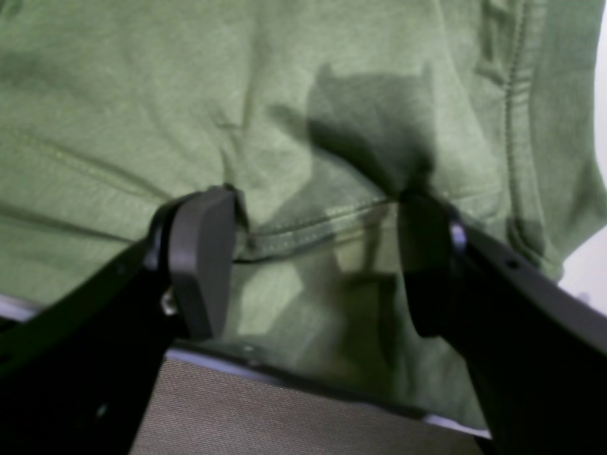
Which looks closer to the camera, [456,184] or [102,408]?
[102,408]

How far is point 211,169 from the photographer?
10.5 cm

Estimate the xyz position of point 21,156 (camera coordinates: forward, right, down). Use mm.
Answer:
(104, -84, -21)

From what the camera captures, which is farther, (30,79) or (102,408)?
(30,79)

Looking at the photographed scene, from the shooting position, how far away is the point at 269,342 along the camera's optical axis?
0.11m

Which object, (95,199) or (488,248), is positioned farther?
(95,199)

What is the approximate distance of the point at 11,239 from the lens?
0.11 meters

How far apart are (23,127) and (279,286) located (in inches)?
3.52

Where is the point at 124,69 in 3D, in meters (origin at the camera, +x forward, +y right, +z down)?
(0.101, -0.051, -0.045)

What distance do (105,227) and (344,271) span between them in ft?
0.24

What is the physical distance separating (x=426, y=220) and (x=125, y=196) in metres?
0.09

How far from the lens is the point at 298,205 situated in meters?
0.10

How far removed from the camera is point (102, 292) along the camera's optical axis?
0.07 m

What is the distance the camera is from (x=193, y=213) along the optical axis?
8.3 cm

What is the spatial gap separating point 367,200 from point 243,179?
3.7 cm

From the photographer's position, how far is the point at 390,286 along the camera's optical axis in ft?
0.34

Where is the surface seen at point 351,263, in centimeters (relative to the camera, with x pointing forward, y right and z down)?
(10.6, 1.5, 1.1)

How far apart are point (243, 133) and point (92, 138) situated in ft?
0.15

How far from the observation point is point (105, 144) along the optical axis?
0.10 metres

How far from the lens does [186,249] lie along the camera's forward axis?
3.13 inches
